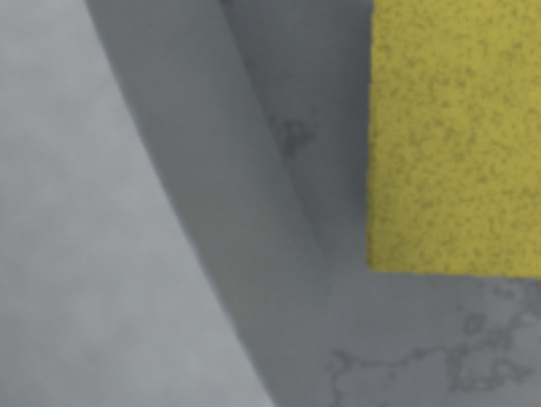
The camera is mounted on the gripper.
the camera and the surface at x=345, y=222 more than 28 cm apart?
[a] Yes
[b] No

[b]

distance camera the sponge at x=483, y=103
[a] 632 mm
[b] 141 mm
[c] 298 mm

[b]

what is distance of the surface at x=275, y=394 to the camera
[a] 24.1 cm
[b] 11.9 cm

[b]

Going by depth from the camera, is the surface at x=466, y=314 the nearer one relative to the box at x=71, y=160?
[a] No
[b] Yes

[a]

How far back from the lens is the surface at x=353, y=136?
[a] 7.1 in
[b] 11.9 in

[a]

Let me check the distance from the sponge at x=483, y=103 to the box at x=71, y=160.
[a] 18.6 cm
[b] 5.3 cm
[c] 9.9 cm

[c]

